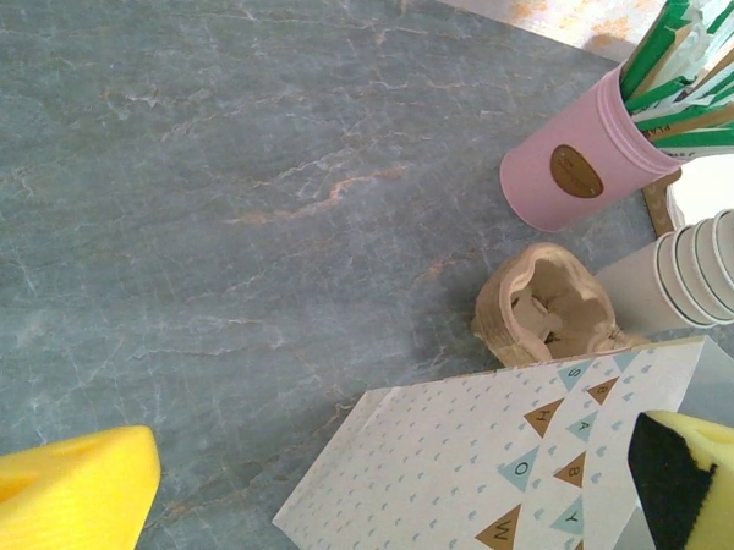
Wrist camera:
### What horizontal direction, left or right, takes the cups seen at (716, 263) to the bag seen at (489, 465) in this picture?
Left.

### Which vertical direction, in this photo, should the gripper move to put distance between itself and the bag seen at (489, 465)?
Up.

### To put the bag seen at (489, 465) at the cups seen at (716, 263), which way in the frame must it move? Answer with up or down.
Up.

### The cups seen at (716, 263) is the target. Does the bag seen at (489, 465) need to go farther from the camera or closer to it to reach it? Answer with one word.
Farther.

